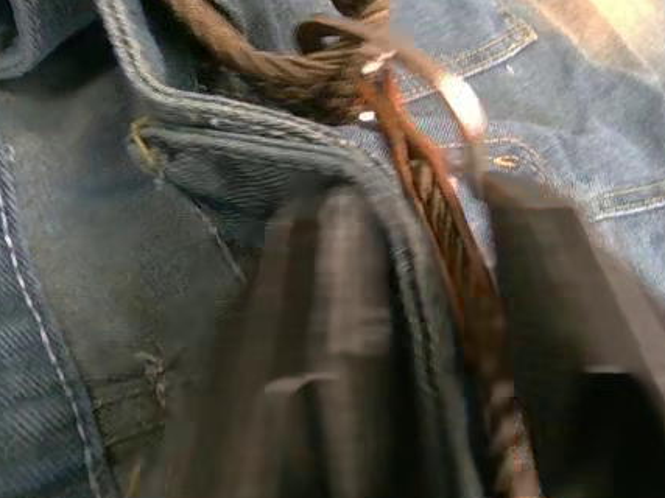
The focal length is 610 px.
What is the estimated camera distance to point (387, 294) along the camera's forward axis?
0.077 m

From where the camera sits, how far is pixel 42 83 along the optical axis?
137 mm

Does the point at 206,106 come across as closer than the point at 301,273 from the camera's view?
No

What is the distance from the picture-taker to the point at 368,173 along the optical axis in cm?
9.1

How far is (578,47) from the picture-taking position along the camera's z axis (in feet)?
0.924

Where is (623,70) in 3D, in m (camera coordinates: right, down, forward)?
(0.140, -0.086, 0.285)

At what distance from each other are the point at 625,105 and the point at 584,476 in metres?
0.243

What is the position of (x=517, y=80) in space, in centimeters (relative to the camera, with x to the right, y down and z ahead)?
(7.6, -7.0, 24.7)

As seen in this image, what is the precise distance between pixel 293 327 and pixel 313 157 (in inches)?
1.35

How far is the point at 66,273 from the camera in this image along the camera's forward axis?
0.117 m

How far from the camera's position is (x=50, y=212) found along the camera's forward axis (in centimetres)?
12.2

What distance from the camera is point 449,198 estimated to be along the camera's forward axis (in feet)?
0.303

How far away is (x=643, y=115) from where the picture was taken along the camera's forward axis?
0.267 meters

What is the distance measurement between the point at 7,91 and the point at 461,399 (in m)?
0.113

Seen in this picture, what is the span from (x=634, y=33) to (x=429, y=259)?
1.016 ft

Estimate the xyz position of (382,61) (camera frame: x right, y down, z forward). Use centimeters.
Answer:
(0.9, -3.3, 10.8)

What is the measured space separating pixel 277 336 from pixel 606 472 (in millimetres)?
37

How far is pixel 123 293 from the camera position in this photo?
0.119m

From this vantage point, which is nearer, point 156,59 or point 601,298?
point 601,298

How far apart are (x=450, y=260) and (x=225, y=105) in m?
0.042

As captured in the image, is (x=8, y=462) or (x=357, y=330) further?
(x=8, y=462)
